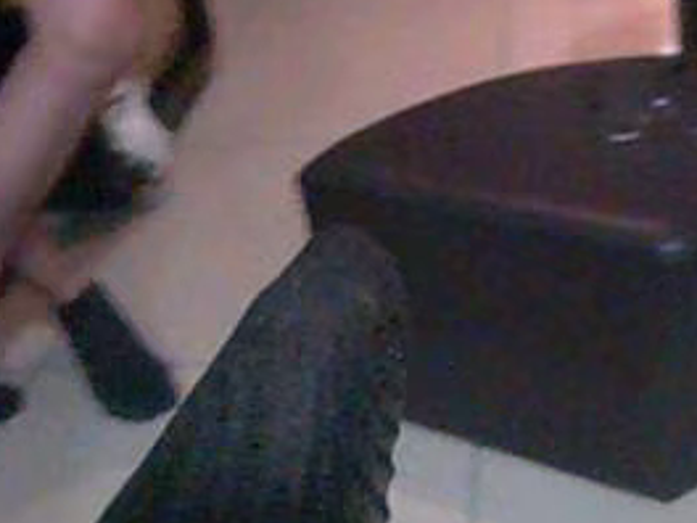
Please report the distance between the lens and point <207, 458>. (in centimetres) 6.9
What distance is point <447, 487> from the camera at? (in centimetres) 102.4
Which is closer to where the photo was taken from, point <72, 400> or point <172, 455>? point <172, 455>
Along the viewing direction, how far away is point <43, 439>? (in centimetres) 115.6
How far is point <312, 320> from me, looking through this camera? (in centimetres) 8.3
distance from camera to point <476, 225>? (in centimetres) 88.7
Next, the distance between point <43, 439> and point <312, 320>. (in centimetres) 112.9
